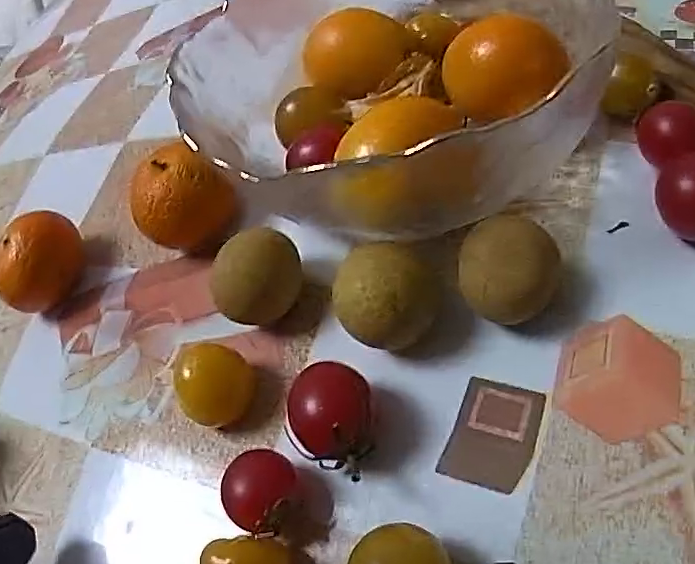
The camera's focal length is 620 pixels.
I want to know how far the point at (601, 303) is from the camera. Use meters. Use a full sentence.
The camera sees the point at (601, 303) at a depth of 0.142 meters.

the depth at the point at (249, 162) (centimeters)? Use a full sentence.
Measured from the camera, the point at (249, 162) is 18.5 centimeters away.

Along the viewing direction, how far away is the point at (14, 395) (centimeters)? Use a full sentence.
The estimated depth of the point at (14, 395) from the camera is 20.7 centimeters.

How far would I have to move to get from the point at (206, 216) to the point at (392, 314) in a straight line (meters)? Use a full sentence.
The point at (392, 314) lies at a distance from the point at (206, 216) of about 0.080 meters.

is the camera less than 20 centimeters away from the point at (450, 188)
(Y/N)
Y.

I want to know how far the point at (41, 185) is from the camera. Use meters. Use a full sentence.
Measured from the camera, the point at (41, 185) is 0.280 meters away.

